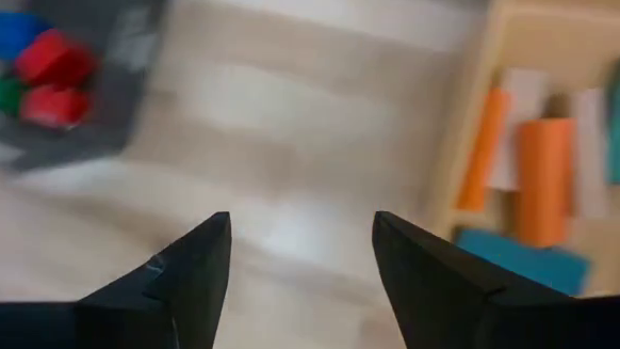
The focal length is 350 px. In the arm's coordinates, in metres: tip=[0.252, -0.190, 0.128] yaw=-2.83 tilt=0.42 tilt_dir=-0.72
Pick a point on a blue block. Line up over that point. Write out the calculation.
Blue block: at (552, 267)
Spot straight below the gripper: (337, 198)
Error right in the image ≈ 0.129 m
Error up in the image ≈ -0.039 m
Image right, in the arm's axes = (cos(yaw), sin(yaw)) = (cos(-2.83), sin(-2.83)) = (-0.952, -0.307)
Image up, in the arm's axes = (-sin(yaw), cos(yaw)) = (0.307, -0.952)
Move = error right · image right + error up · image up = 0.129 · (-0.952, -0.307) + (-0.039) · (0.307, -0.952) = (-0.135, -0.002) m
Goal = tip + move = (0.252, -0.190) + (-0.135, -0.002) = (0.117, -0.192) m
Length of the move = √((-0.135)² + (-0.002)²) = 0.135 m
Lined up to begin with (within 0.02 m)? 0.135 ≥ 0.02, so no
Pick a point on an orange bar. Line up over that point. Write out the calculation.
Orange bar: at (472, 197)
Spot straight below the gripper: (337, 198)
Error right in the image ≈ 0.083 m
Error up in the image ≈ 0.003 m
Image right, in the arm's axes = (cos(yaw), sin(yaw)) = (cos(-2.83), sin(-2.83)) = (-0.952, -0.307)
Image up, in the arm's axes = (-sin(yaw), cos(yaw)) = (0.307, -0.952)
Move = error right · image right + error up · image up = 0.083 · (-0.952, -0.307) + 0.003 · (0.307, -0.952) = (-0.078, -0.028) m
Goal = tip + move = (0.252, -0.190) + (-0.078, -0.028) = (0.174, -0.218) m
Length of the move = √((-0.078)² + (-0.028)²) = 0.083 m
Lined up to begin with (within 0.02 m)? 0.083 ≥ 0.02, so no
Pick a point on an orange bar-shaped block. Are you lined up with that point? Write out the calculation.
Orange bar-shaped block: at (545, 135)
Spot straight below the gripper: (337, 198)
Error right in the image ≈ 0.119 m
Error up in the image ≈ 0.040 m
Image right, in the arm's axes = (cos(yaw), sin(yaw)) = (cos(-2.83), sin(-2.83)) = (-0.952, -0.307)
Image up, in the arm's axes = (-sin(yaw), cos(yaw)) = (0.307, -0.952)
Move = error right · image right + error up · image up = 0.119 · (-0.952, -0.307) + 0.040 · (0.307, -0.952) = (-0.101, -0.075) m
Goal = tip + move = (0.252, -0.190) + (-0.101, -0.075) = (0.151, -0.265) m
Length of the move = √((-0.101)² + (-0.075)²) = 0.126 m
Lined up (within 0.02 m)? 0.126 ≥ 0.02, so no
